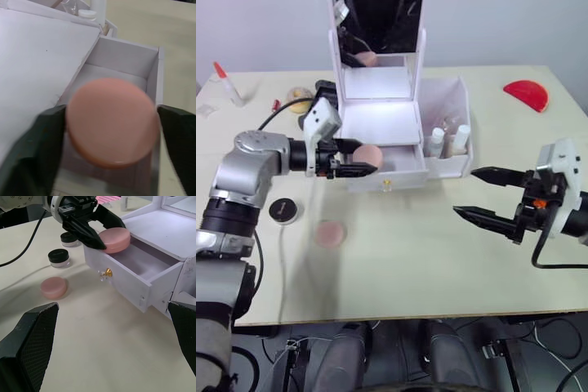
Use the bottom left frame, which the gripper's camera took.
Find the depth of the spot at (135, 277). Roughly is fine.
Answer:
19 centimeters
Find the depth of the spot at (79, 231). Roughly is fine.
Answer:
23 centimeters
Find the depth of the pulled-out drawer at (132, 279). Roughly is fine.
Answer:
20 centimeters
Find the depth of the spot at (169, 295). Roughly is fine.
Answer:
25 centimeters
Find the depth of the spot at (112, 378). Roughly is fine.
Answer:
22 centimeters
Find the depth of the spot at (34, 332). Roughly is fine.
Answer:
7 centimeters
